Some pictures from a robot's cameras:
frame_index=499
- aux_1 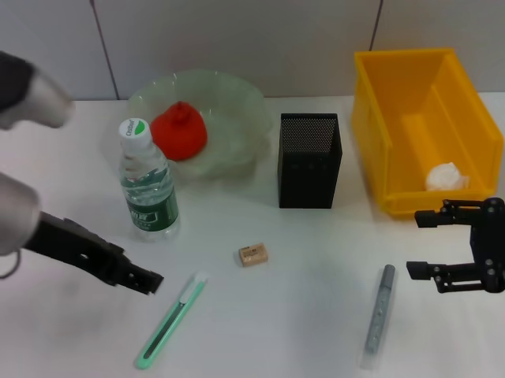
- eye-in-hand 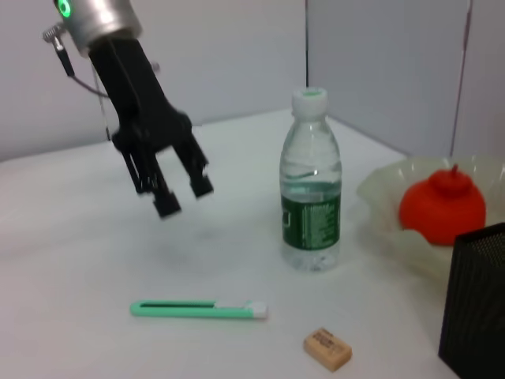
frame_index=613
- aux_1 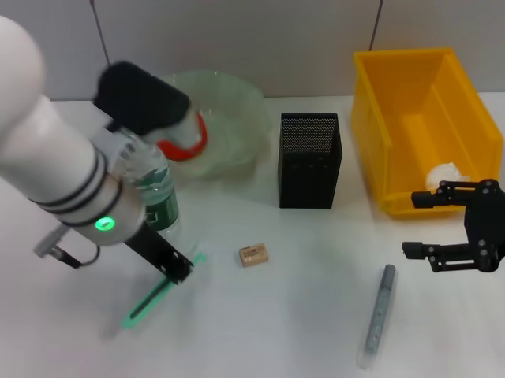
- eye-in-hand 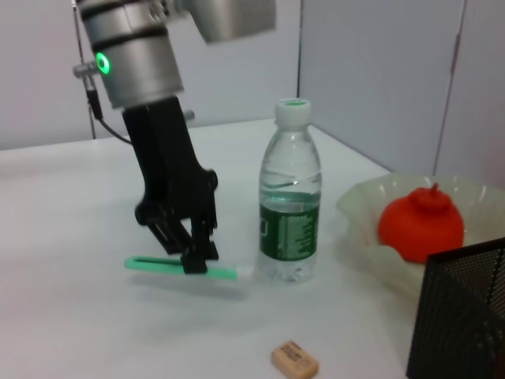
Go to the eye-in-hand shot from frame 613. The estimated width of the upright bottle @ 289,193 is 5.8 cm.
